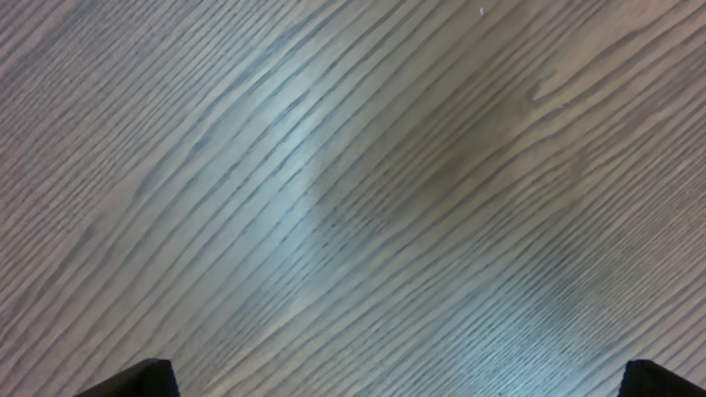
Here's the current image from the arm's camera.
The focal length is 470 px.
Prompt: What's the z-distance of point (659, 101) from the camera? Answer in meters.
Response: 0.266 meters

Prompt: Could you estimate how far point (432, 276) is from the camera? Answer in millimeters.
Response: 287 millimeters

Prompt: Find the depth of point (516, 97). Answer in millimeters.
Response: 268 millimeters

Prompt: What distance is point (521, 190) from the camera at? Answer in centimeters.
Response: 27.7 centimeters

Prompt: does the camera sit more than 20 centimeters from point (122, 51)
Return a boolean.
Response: true

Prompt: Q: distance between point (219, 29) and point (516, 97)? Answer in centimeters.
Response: 17.3 centimeters

